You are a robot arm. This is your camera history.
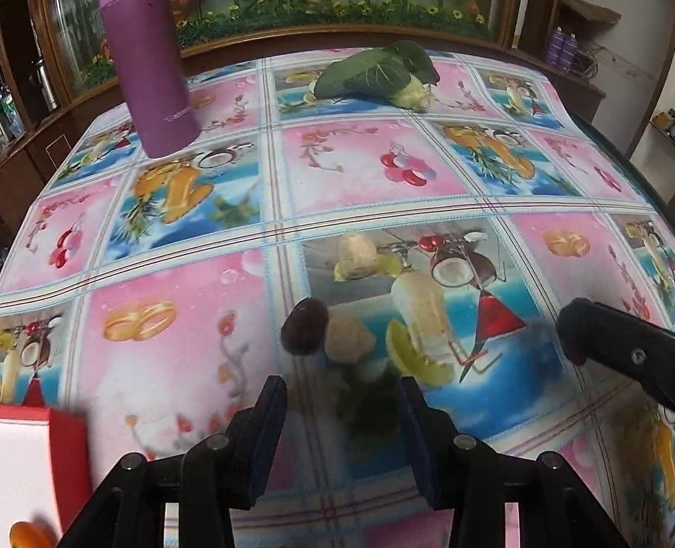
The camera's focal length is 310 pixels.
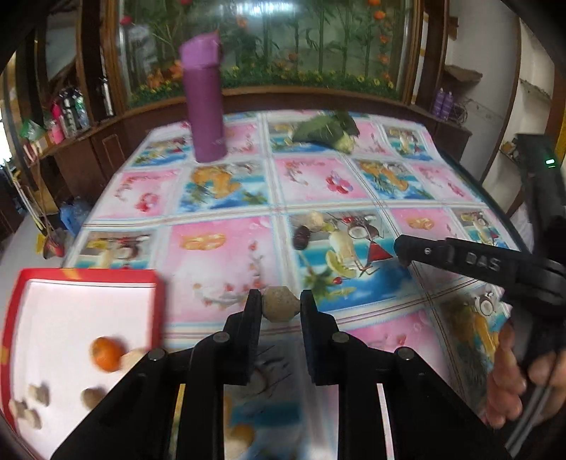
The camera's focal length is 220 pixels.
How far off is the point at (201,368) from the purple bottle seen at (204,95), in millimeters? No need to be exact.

350

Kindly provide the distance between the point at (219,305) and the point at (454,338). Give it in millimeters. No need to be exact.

243

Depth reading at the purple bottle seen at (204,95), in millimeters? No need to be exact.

269

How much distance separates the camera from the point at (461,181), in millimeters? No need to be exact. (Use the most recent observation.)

379

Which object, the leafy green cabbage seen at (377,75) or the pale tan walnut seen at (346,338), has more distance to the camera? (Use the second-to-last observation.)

leafy green cabbage

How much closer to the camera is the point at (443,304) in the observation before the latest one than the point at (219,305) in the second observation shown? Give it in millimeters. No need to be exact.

37

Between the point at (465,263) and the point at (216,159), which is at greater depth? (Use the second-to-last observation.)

point at (216,159)

